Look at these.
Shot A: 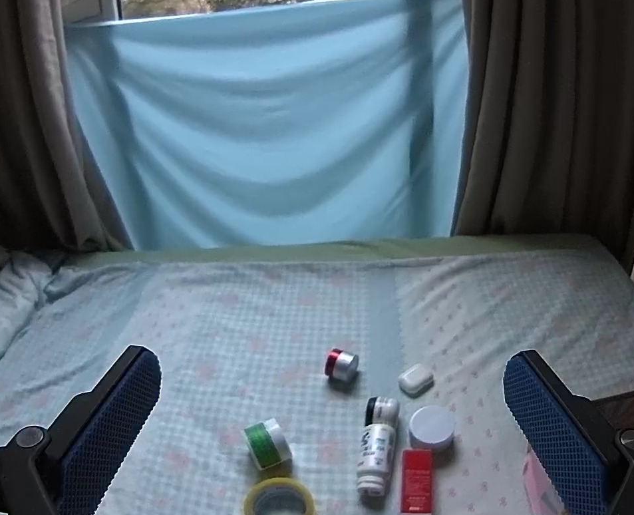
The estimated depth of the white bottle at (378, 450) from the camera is 53 cm.
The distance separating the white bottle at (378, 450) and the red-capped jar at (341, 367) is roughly 17 cm.
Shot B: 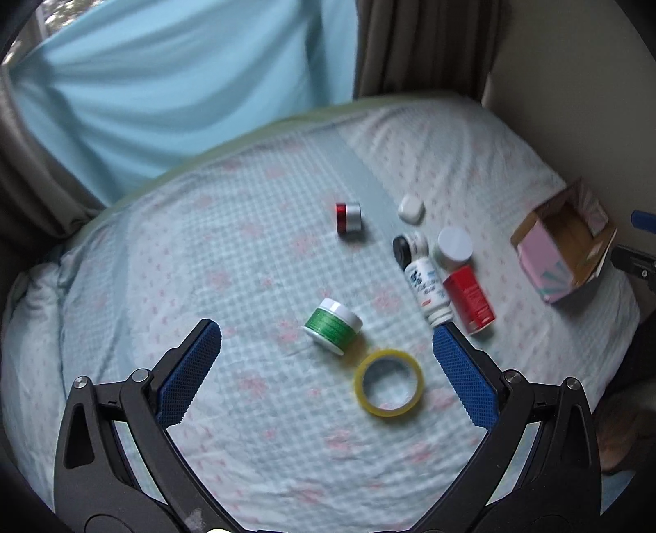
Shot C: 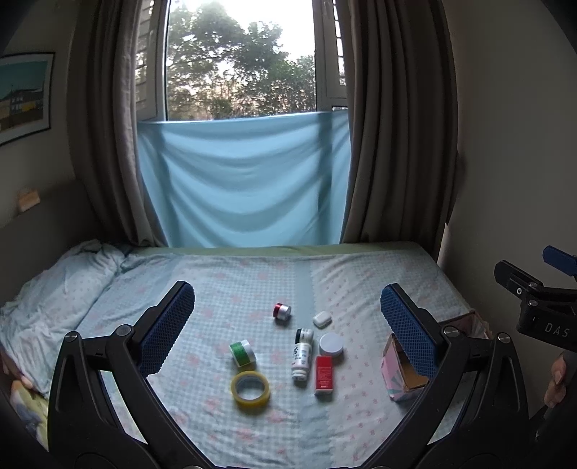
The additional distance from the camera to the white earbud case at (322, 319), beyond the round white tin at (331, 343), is 11 cm.
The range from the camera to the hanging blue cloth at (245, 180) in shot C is 115 cm.
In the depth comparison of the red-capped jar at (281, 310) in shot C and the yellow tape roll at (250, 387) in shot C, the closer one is the yellow tape roll.
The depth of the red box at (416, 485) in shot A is 48 cm.
